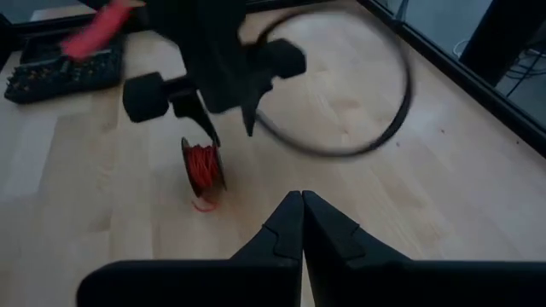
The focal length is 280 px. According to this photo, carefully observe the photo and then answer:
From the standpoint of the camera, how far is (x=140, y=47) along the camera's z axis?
1.731 feet

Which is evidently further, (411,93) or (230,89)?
(411,93)

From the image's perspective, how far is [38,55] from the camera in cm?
48.6

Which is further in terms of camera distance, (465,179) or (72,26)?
(72,26)

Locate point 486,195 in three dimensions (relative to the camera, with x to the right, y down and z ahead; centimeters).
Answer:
(24.0, 4.6, 31.2)

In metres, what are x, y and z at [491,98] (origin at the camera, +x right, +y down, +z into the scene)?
(0.311, -0.082, 0.394)

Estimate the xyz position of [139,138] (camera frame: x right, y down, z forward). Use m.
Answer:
(-0.185, -0.023, 0.375)

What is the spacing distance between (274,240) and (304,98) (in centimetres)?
37.6

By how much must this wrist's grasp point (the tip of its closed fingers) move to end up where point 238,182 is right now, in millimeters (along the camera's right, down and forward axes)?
(-54, 14, 218)

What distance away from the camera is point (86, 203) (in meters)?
0.312

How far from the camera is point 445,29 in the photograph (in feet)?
7.284

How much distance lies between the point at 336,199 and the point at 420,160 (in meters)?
0.125

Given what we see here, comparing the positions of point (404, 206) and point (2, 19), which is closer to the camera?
point (404, 206)

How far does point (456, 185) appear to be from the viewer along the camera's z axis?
322 millimetres

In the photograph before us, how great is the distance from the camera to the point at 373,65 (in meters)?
0.478

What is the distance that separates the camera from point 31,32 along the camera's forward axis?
0.539 metres

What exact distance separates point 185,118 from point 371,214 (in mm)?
278

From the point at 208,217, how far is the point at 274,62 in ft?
0.581

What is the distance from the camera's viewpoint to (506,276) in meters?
0.035

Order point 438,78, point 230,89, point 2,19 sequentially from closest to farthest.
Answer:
point 230,89 < point 438,78 < point 2,19

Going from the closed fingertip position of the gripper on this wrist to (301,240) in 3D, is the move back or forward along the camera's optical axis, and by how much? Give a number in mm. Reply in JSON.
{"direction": "back", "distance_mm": 41}

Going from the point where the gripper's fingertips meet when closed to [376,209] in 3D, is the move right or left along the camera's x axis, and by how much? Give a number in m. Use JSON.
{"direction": "right", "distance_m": 0.100}

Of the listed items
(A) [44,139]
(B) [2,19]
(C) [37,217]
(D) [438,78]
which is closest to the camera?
(C) [37,217]

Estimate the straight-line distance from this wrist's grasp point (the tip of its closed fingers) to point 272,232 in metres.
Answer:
0.041

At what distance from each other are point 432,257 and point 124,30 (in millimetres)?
647

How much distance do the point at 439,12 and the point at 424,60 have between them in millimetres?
2508

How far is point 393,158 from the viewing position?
1.141 ft
